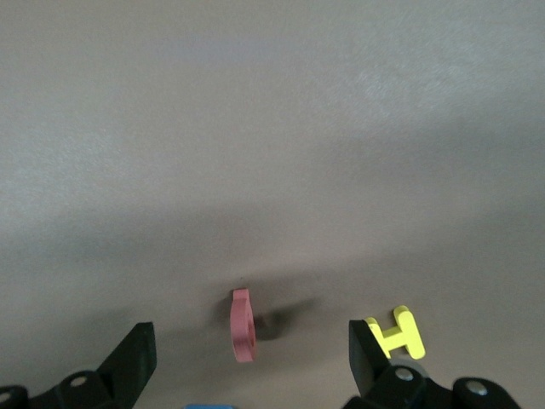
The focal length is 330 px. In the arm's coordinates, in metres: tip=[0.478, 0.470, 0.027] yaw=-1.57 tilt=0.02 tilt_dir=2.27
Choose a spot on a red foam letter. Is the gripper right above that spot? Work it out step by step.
Red foam letter: pixel (243, 324)
Going straight down, the gripper lands at: (254, 312)
Gap right in the picture ≈ -0.005 m
Gap up in the picture ≈ -0.001 m
Picture right, in the arm's axes = (cos(yaw), sin(yaw)) = (cos(-1.57), sin(-1.57)) = (0.001, -1.000)
Picture up, in the arm's axes = (-sin(yaw), cos(yaw)) = (1.000, 0.001)
Move = gap right × picture right + gap up × picture up = -0.005 × (0.001, -1.000) + (-0.001) × (1.000, 0.001) = (-0.001, 0.005) m
Target = tip + move = (0.478, 0.470) + (-0.001, 0.005) = (0.477, 0.475) m
Distance to move = √((-0.001)² + 0.005²) = 0.005 m
Lined up (within 0.02 m)? 0.005 < 0.02, so yes
